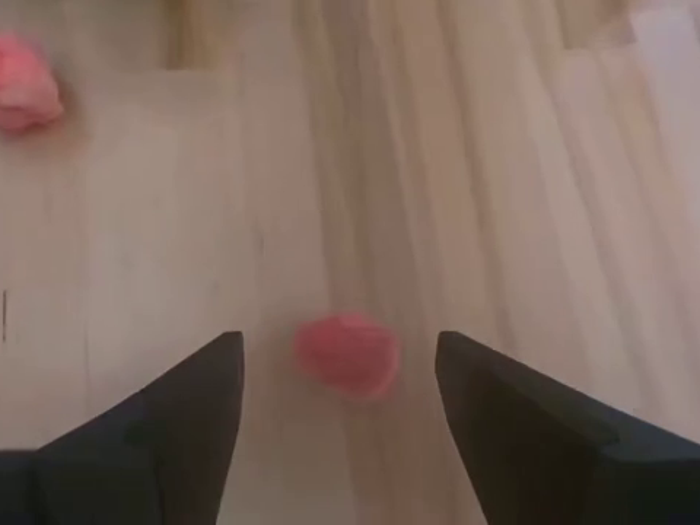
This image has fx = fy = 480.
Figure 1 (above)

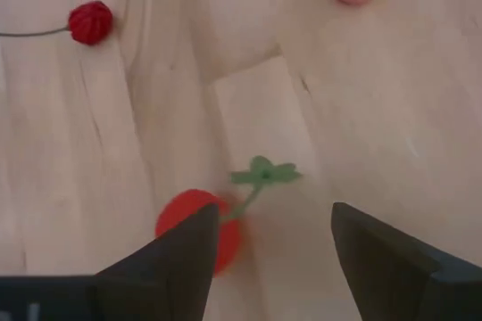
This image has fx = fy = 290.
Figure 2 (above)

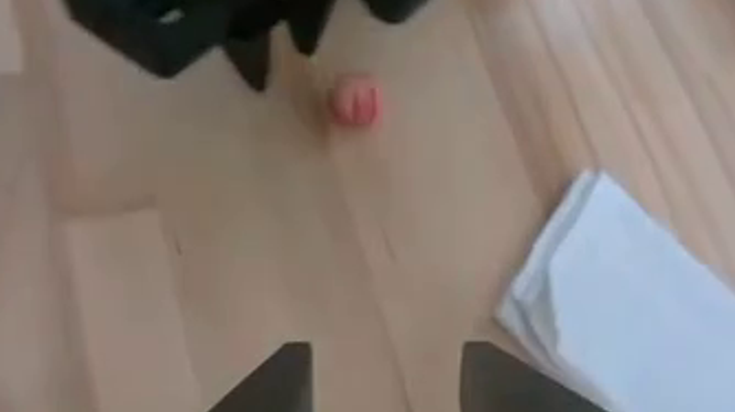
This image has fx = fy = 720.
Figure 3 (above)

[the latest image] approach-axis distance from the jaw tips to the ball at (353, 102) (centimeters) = 28.3
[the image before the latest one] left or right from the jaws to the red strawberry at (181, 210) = left
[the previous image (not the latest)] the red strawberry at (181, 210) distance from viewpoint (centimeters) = 12.8
